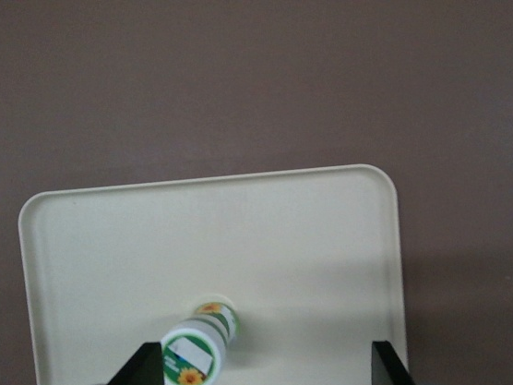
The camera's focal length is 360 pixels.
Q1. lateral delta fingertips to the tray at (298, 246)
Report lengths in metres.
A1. 0.016 to the right

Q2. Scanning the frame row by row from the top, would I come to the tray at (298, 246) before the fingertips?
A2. yes

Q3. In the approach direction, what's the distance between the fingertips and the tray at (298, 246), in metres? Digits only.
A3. 0.210

